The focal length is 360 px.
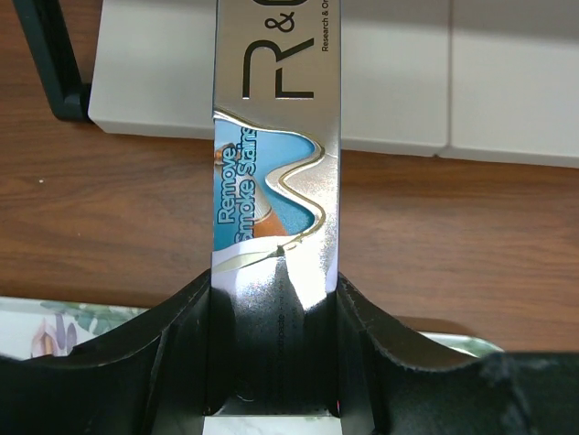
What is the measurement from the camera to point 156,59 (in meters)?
0.227

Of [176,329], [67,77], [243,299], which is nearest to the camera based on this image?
[176,329]

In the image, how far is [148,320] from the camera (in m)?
0.092

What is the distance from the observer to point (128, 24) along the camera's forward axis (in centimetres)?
22.9

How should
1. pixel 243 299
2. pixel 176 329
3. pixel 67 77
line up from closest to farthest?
1. pixel 176 329
2. pixel 243 299
3. pixel 67 77

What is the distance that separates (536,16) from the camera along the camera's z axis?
9.36 inches

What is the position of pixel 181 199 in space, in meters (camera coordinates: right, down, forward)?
(-0.074, -0.013, 0.246)

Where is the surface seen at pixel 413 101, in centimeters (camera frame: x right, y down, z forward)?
(8.1, -7.5, 23.0)

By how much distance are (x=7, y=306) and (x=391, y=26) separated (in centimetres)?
30.8

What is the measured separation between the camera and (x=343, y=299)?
11.0cm

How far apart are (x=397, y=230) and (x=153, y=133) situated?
0.178m

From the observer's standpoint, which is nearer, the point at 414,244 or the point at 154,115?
the point at 154,115

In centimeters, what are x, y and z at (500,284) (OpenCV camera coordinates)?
(14.9, 4.7, 24.7)

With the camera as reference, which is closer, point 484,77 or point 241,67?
point 241,67

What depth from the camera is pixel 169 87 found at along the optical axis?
0.743 feet

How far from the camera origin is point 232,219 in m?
0.123

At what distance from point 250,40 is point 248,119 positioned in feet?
0.098

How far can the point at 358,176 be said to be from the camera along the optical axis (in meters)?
0.251

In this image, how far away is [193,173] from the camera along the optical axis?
0.248m

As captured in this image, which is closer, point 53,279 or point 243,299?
point 243,299

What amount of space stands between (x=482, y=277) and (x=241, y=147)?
20.6 centimetres

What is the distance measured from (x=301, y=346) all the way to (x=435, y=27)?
0.744 feet

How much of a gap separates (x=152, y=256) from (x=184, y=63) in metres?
0.128
